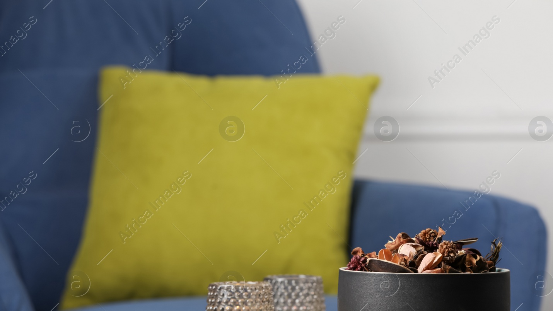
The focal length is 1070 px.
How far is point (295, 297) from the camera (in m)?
1.164
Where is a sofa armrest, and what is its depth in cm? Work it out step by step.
Pixel: (462, 223)
Opposite edges: (354, 184), (544, 275)
Span in the image = sqrt((544 - 354)^2 + (275 - 184)^2) = 211 px
Physical span: about 29.1 cm
Distance = focal length * physical span / span in the image = 1070 * 29.1 / 211 = 147.6 cm
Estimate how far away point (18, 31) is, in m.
1.974
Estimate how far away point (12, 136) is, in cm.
186.2
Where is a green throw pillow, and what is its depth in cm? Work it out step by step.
Pixel: (217, 183)
Opposite edges: (83, 233), (363, 121)
Span in the image = sqrt((363 - 83)^2 + (233 - 121)^2) = 302 px
Physical span: about 47.9 cm
Distance = focal length * physical span / span in the image = 1070 * 47.9 / 302 = 169.7 cm
